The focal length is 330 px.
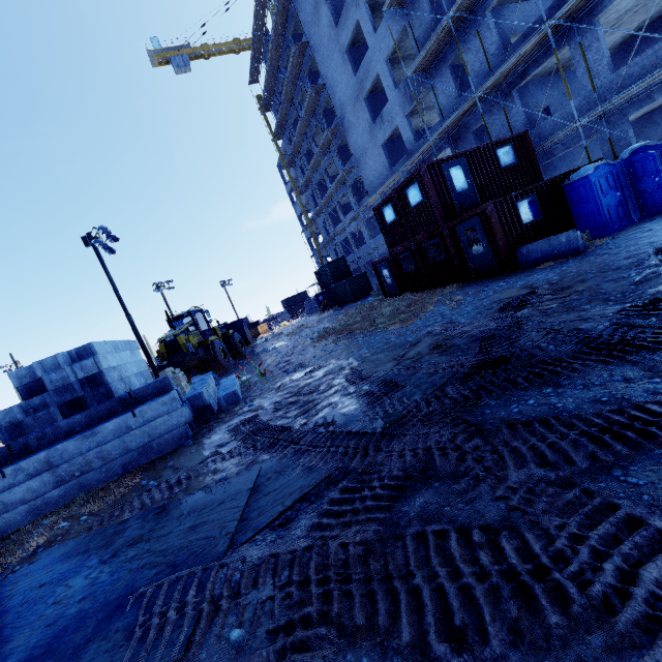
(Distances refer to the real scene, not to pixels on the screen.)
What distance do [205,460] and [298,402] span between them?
2242 millimetres

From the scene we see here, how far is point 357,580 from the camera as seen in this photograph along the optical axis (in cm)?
219

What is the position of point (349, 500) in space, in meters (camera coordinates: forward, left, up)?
(3.10, -0.17, -1.58)

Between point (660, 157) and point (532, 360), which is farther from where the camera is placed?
point (660, 157)

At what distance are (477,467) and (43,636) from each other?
4.02m

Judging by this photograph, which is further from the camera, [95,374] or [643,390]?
[95,374]

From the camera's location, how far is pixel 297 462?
13.7ft

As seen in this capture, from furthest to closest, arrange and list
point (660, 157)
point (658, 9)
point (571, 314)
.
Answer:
point (658, 9)
point (660, 157)
point (571, 314)

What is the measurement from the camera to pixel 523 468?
2.67 metres

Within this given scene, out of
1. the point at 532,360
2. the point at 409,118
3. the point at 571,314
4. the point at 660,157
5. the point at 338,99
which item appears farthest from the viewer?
the point at 338,99

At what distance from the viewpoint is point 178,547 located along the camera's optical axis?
3371mm

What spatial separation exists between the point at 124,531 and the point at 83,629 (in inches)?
62.7

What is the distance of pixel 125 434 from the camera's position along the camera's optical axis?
22.9 ft

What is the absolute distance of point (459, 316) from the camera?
28.0ft

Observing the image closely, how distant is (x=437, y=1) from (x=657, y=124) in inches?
591

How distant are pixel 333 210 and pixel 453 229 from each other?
33.1 meters

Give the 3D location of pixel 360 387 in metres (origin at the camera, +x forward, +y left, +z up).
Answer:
(6.29, -0.56, -1.07)

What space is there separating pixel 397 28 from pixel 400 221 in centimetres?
1534

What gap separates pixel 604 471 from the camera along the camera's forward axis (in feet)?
7.70

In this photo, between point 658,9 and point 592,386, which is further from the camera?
point 658,9

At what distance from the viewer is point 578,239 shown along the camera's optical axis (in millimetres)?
9797

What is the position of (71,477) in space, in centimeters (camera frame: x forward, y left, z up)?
(660, 516, -292)

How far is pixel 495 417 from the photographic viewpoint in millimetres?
3697
